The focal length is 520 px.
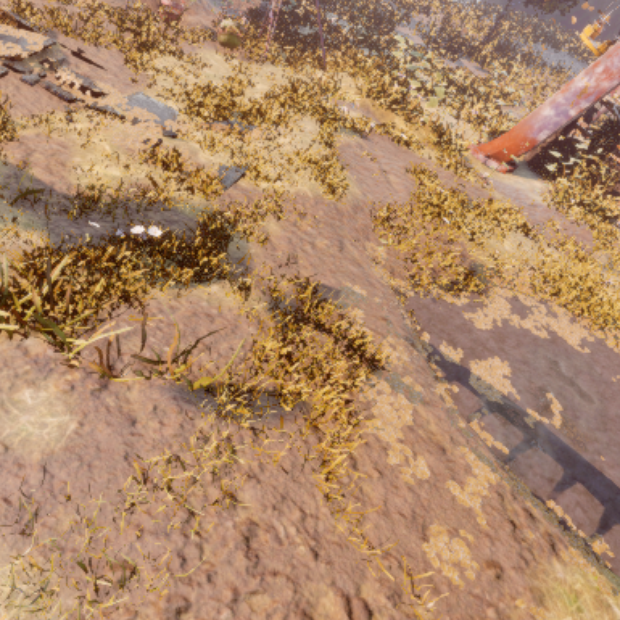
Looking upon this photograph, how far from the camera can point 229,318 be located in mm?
8896

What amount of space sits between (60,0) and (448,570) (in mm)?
21535

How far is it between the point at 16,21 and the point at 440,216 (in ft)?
44.9

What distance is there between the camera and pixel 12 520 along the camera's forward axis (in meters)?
5.14

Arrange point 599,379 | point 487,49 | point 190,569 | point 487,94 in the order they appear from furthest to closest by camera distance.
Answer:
point 487,49
point 487,94
point 599,379
point 190,569

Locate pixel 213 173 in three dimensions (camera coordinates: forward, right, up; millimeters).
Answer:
(12728, -2421, 3377)

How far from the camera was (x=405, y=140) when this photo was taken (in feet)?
66.1

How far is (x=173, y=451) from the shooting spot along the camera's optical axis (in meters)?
6.51

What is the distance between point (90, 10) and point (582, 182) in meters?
21.4

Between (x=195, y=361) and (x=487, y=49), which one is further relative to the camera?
(x=487, y=49)

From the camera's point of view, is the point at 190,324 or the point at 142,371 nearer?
the point at 142,371

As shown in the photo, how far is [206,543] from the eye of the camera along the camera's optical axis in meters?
5.80

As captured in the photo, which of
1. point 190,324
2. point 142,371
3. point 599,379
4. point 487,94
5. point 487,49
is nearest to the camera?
point 142,371

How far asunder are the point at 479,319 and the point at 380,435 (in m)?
6.38

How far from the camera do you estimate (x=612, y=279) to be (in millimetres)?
19437

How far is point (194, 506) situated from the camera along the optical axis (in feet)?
19.9

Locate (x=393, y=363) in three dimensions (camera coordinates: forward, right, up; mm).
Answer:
(9781, 1548, -1009)

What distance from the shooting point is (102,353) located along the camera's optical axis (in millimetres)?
6535

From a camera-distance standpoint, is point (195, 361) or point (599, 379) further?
point (599, 379)

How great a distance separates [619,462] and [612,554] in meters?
2.70

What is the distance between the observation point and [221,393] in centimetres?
756

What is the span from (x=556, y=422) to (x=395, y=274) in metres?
5.00

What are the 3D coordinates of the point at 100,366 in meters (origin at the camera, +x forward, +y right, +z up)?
(6.69, -2.80, -0.76)
